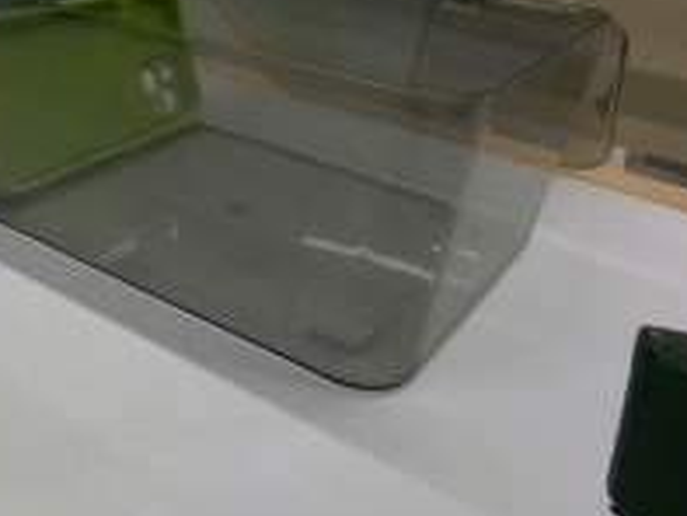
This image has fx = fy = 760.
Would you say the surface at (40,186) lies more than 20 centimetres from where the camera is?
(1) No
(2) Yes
2
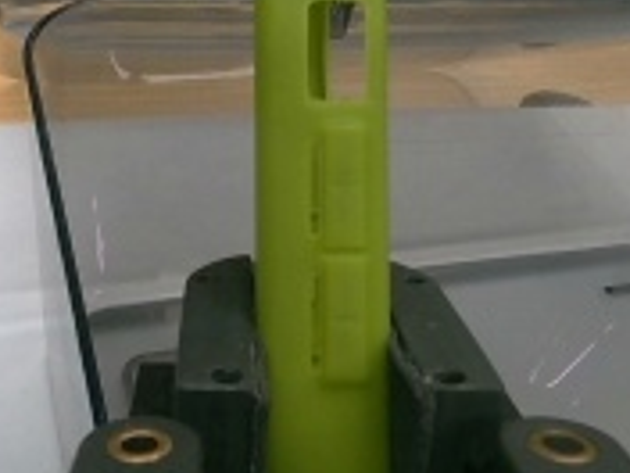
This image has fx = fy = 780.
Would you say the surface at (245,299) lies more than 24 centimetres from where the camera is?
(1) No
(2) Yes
1
